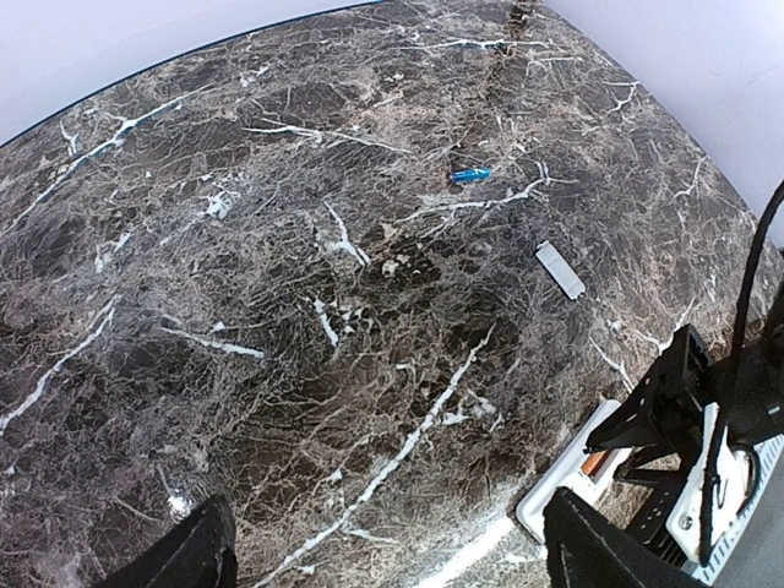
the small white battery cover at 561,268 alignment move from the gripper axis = 166 millimeters right, 41 millimeters down.
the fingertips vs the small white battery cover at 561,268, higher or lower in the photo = Lower.
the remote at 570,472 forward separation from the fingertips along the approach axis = 140 millimeters.
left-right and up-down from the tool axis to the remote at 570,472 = 141 millimeters right, 150 millimeters down.
